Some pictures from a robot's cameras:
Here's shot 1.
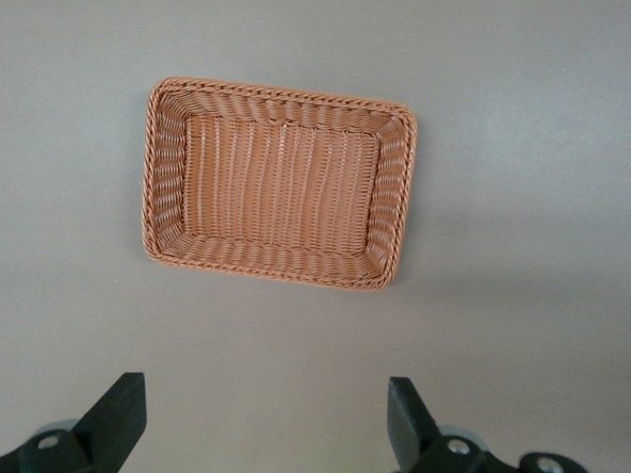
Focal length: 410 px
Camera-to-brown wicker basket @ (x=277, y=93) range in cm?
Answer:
Estimated at 51.4 centimetres.
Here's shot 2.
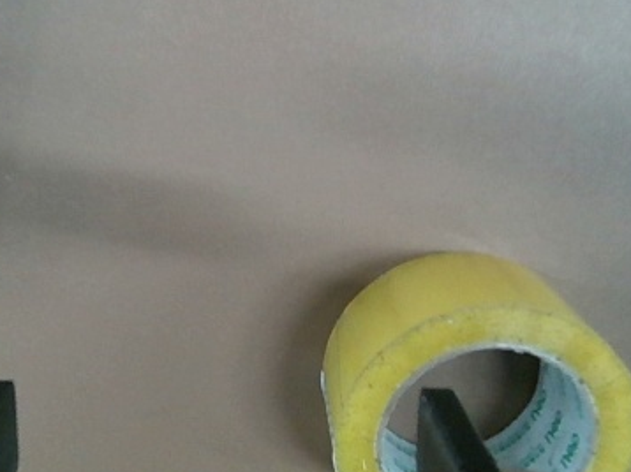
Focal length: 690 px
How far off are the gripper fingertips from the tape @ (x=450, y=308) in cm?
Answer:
roughly 10.4 centimetres
